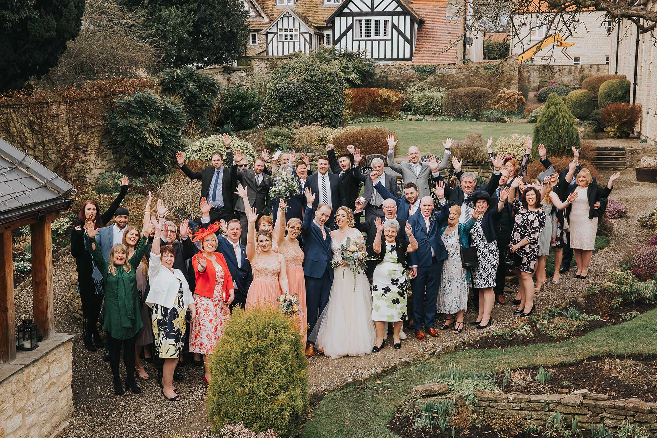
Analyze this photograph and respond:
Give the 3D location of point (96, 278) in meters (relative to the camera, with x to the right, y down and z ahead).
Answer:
(-2.88, 0.74, 7.61)

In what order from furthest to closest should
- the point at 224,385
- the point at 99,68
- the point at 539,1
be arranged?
1. the point at 99,68
2. the point at 539,1
3. the point at 224,385

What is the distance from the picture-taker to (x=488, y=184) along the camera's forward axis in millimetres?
9383

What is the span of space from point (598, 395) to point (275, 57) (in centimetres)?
3028

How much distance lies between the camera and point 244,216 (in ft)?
34.1

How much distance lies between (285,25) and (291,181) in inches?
1308

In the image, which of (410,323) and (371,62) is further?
(371,62)

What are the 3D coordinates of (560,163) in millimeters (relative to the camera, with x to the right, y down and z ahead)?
(5141, -1222, 13562)

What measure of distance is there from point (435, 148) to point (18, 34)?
12878 mm

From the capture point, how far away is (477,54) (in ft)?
131

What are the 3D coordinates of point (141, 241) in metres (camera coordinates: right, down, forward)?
(-2.12, 0.25, 6.95)

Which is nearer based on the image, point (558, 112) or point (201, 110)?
point (558, 112)

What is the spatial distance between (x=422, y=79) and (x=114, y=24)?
17.8 meters

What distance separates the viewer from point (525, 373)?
6891mm

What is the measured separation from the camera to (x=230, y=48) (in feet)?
100

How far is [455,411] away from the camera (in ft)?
20.3

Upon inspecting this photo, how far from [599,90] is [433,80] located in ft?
30.5

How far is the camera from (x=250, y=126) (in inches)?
882

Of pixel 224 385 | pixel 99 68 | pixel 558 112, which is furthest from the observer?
pixel 99 68

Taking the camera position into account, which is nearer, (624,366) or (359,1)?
(624,366)

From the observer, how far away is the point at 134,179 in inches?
605

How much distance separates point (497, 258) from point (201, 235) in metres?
4.06

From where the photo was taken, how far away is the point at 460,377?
685cm
